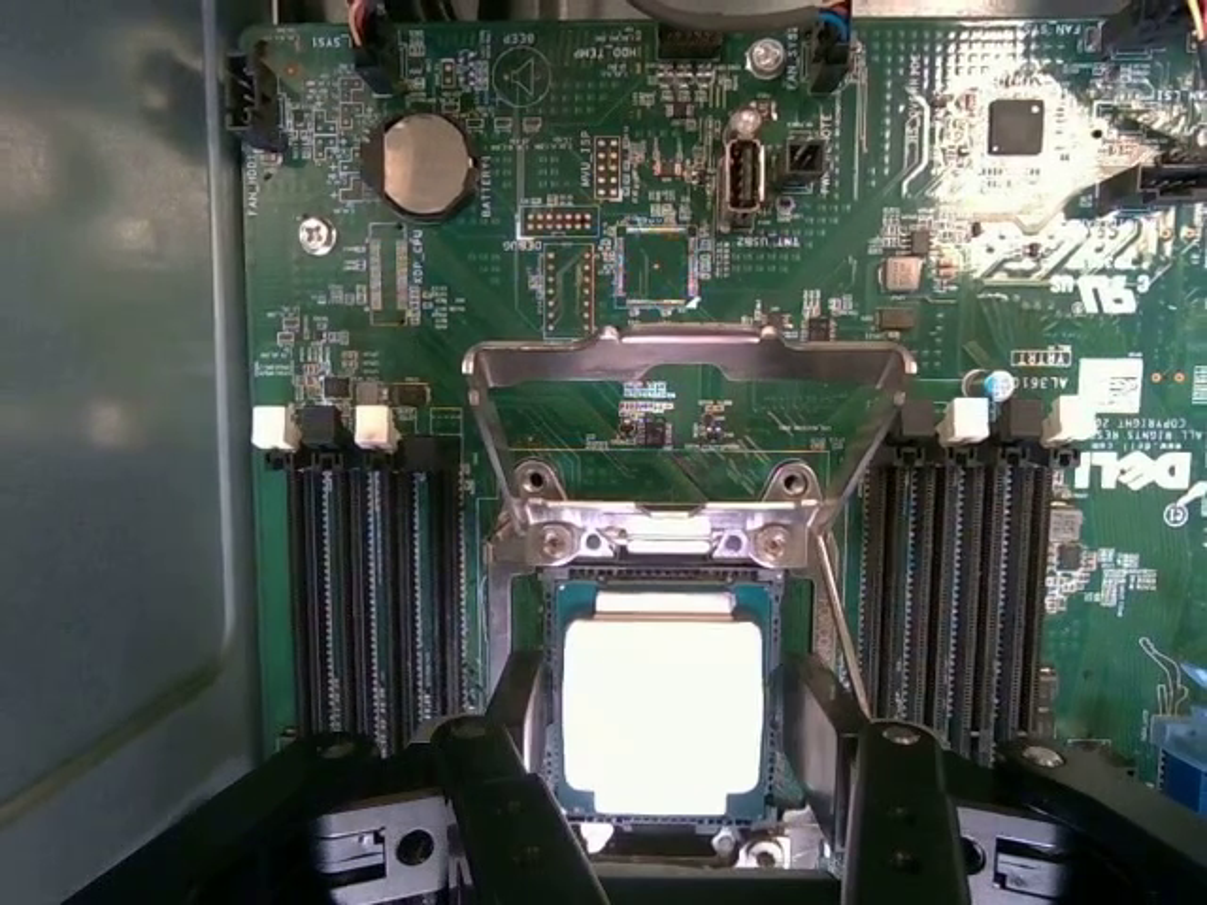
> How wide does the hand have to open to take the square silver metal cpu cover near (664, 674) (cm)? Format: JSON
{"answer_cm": 4.2}
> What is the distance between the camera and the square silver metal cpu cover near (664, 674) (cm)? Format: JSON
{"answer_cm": 15.5}
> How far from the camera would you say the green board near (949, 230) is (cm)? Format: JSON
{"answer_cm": 15.3}
